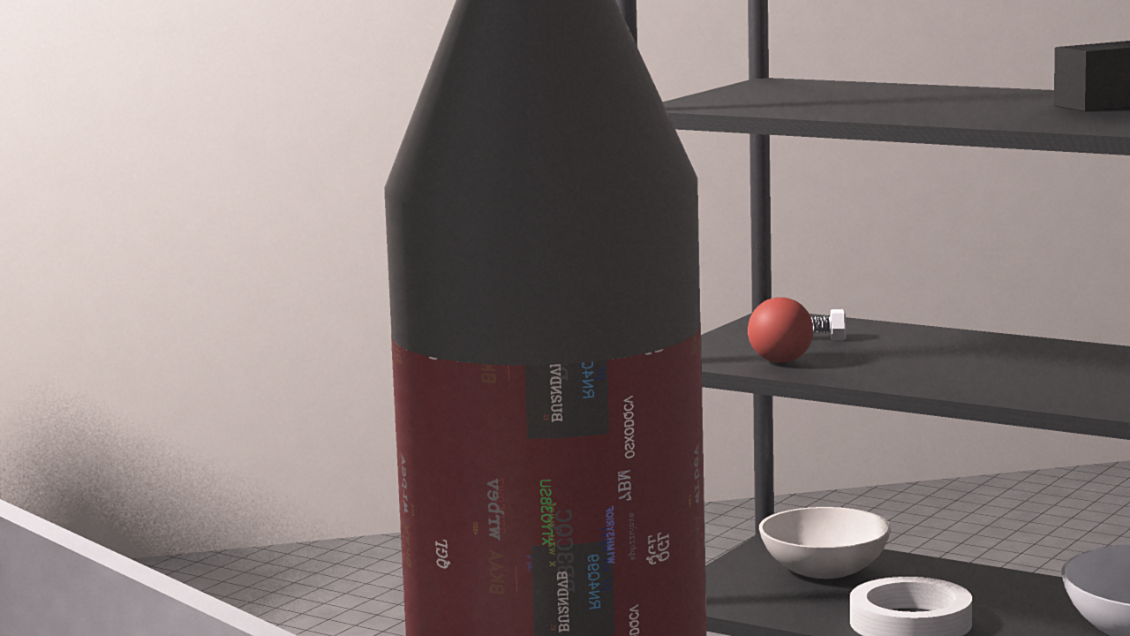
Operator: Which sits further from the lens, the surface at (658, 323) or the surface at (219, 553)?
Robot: the surface at (219, 553)
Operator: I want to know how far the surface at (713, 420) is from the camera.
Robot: 12.7 feet
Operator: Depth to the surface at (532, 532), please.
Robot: 1.8 feet
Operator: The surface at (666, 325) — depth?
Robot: 1.8 feet
